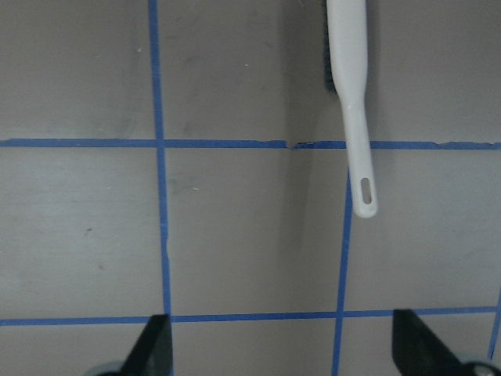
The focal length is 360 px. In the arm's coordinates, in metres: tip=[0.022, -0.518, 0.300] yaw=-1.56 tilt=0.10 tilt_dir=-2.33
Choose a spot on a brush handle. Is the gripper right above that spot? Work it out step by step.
Brush handle: pixel (347, 17)
Spot straight below the gripper: (245, 193)
Gap right in the picture ≈ 0.106 m
Gap up in the picture ≈ 0.190 m
Picture right, in the arm's axes = (cos(yaw), sin(yaw)) = (cos(-1.56), sin(-1.56)) = (0.011, -1.000)
Picture up, in the arm's axes = (-sin(yaw), cos(yaw)) = (1.000, 0.011)
Move = gap right × picture right + gap up × picture up = 0.106 × (0.011, -1.000) + 0.190 × (1.000, 0.011) = (0.191, -0.104) m
Goal = tip + move = (0.022, -0.518) + (0.191, -0.104) = (0.213, -0.622) m
Distance to move = √(0.191² + (-0.104)²) = 0.217 m
Lined up (within 0.02 m)? 0.217 ≥ 0.02, so no
